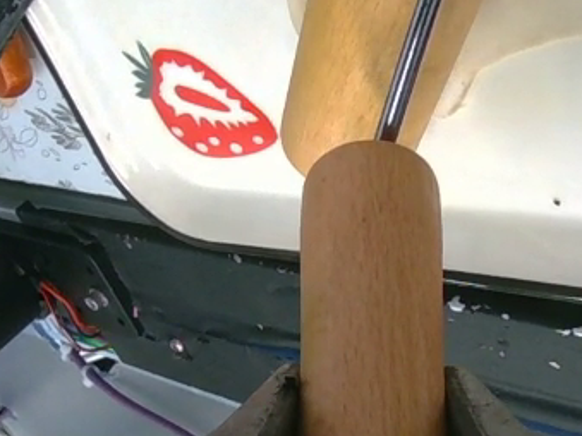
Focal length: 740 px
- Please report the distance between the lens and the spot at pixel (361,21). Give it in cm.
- 17.2 cm
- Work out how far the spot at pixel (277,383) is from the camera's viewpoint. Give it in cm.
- 12.9 cm
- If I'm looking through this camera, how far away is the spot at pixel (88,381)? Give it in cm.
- 57.0 cm
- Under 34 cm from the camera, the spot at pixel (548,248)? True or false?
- true
